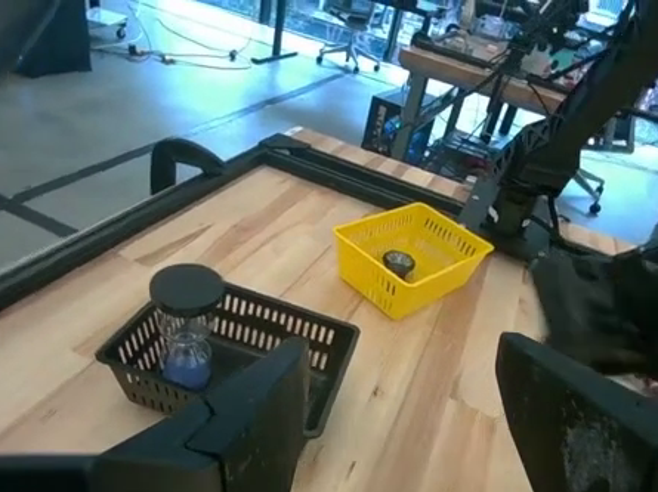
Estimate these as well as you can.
The span of the dark cap at 187,287 from edge to edge is 4.4 centimeters.
The dark cap at 187,287 and the black basket at 255,319 are 9.7 centimeters apart.
Between the dark cap at 187,287 and the black basket at 255,319, the one that lies farther from the camera is the black basket.
